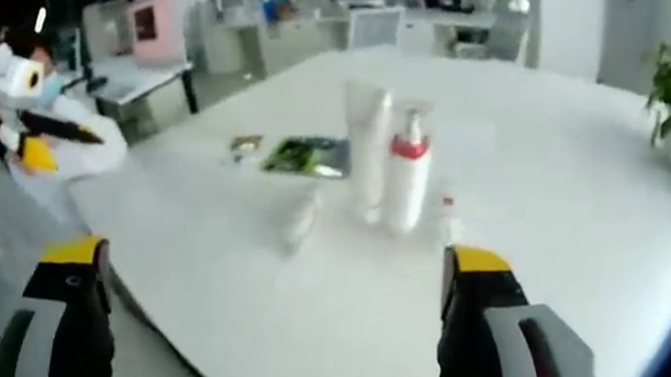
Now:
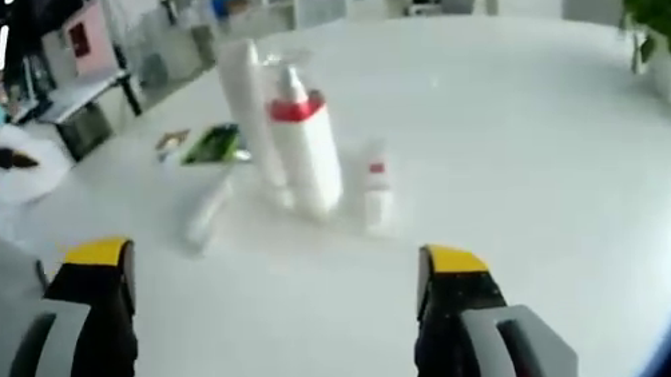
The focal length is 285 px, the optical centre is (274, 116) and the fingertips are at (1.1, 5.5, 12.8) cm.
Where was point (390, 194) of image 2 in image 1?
[455, 222]
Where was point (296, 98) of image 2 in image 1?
[413, 140]
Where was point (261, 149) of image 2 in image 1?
[365, 173]
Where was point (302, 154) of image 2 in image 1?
[404, 184]
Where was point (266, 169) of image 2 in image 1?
[364, 189]
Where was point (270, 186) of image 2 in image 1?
[364, 204]
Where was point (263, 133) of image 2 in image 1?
[375, 162]
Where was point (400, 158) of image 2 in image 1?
[462, 194]
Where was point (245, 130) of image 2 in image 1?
[358, 156]
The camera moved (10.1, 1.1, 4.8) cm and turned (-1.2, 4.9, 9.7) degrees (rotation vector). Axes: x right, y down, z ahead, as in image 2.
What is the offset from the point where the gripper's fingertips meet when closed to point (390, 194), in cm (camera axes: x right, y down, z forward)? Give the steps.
Match in image 1: (455, 222)
Lens distortion: too large to triangulate
Depth by eye ≈ 27.0 cm
Right of the camera ≈ 11.9 cm
Down from the camera ≈ 8.0 cm
Offset = (right, down, depth) - fingertips = (11.9, 8.0, 27.0) - (1.1, 5.5, 12.8) = (10.8, 2.5, 14.2) cm
Is that point where the fingertips would close? no
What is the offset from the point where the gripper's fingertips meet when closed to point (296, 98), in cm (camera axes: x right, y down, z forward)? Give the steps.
Match in image 1: (413, 140)
Lens distortion: too large to triangulate
Depth by eye ≈ 22.1 cm
Right of the camera = (x - centre x) × depth / focal length = (296 - 274) × 22.1 / 285 = 1.7 cm
Down from the camera = (y - centre y) × depth / focal length = (98 - 116) × 22.1 / 285 = -1.4 cm
Offset = (right, down, depth) - fingertips = (1.7, -1.4, 22.1) - (1.1, 5.5, 12.8) = (0.6, -6.9, 9.3) cm
Is that point where the fingertips would close? no
